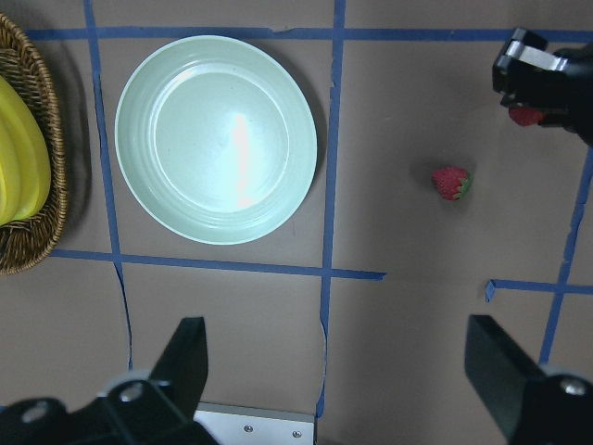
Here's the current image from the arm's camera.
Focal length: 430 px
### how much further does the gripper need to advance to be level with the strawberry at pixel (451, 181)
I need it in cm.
roughly 24.5 centimeters

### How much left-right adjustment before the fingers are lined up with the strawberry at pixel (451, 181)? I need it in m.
right 0.117 meters

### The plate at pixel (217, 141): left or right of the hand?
left

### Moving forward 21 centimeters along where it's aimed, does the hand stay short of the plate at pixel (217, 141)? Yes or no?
yes

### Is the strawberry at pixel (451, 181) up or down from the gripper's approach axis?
up

